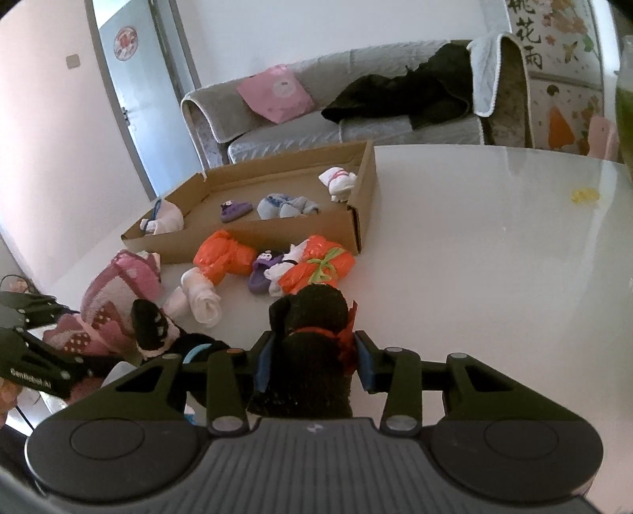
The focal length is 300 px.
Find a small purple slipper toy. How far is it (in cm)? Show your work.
Location: (232, 211)
Endpoints: (220, 214), (249, 202)
Size in pixels = √((249 - 220)² + (214 - 202)²) = 31 px
Actual size ≈ 4.3 cm
Depth = focal length × actual size / size in pixels = 300 × 4.3 / 31 = 41.6 cm
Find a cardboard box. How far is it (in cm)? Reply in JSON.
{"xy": [293, 174], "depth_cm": 47.0}
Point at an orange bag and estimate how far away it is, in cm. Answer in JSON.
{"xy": [220, 256], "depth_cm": 26.5}
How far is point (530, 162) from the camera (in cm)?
35.5
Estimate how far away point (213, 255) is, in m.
0.26
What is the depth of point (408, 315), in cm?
19.9
